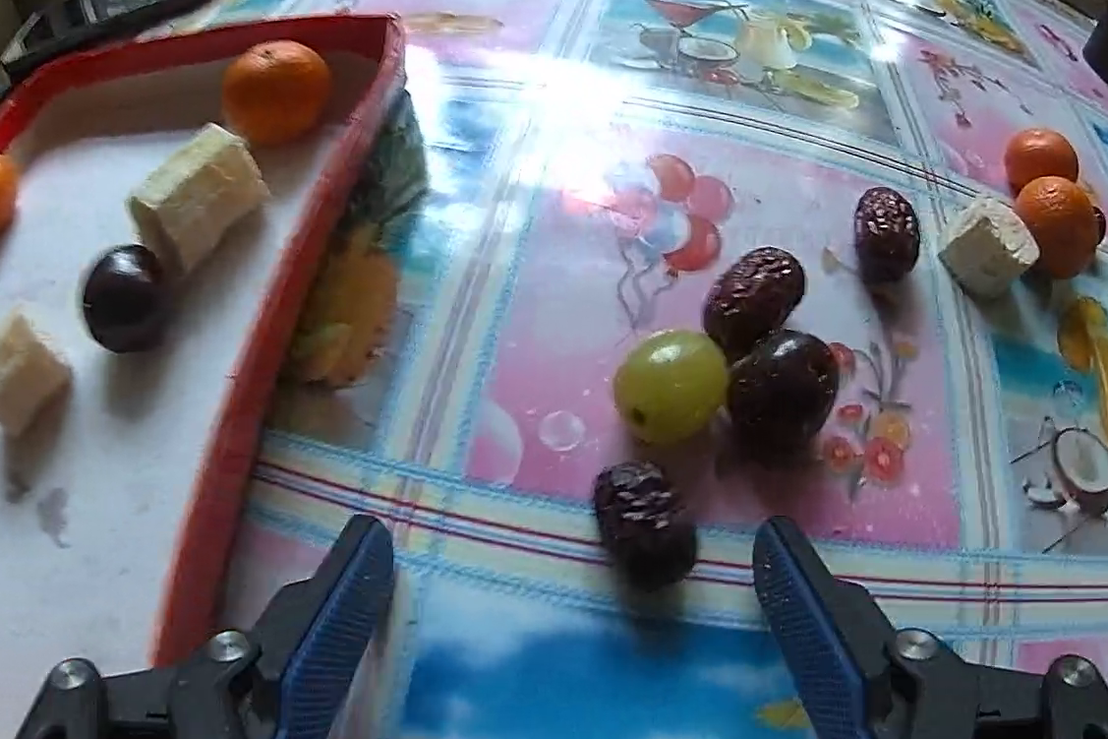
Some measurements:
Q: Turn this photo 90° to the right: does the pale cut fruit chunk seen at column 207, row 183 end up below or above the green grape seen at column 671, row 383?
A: Above
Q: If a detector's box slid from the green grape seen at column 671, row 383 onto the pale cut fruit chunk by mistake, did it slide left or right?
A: Left
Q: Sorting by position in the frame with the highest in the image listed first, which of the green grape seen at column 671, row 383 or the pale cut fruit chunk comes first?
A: The pale cut fruit chunk
